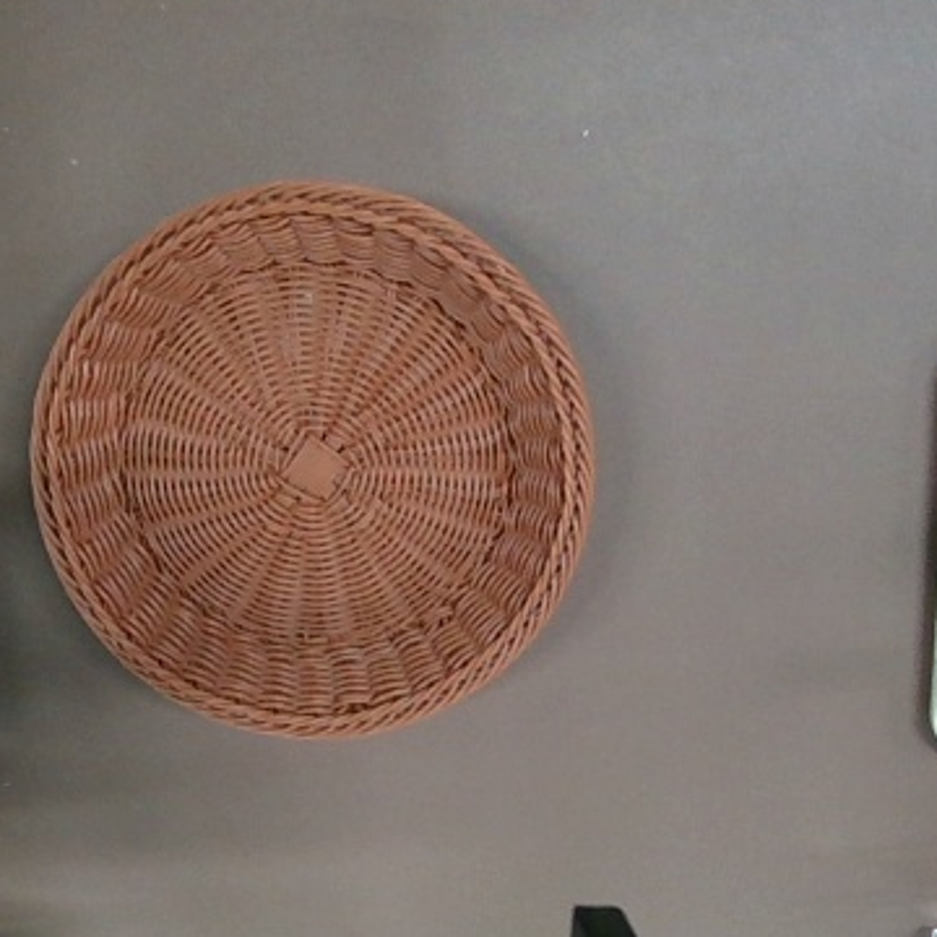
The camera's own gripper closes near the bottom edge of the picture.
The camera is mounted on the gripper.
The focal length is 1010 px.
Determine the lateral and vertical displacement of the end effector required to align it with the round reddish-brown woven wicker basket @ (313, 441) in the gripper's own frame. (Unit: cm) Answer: Go 1.0 cm to the left and 7.2 cm up.
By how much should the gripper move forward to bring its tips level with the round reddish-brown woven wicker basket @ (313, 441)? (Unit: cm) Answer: 41.2 cm more.
